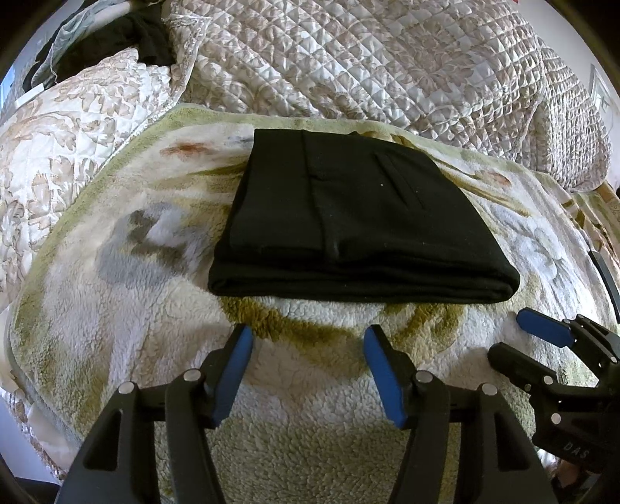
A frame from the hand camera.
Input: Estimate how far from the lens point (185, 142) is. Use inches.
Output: ~9.7 in
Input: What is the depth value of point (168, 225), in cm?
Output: ~15.6 cm
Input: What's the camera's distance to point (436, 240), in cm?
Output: ~12.7 cm
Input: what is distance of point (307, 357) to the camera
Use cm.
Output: ~11.0 cm
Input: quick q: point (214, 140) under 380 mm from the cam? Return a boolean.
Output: True
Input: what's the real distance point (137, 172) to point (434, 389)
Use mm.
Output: ~294 mm
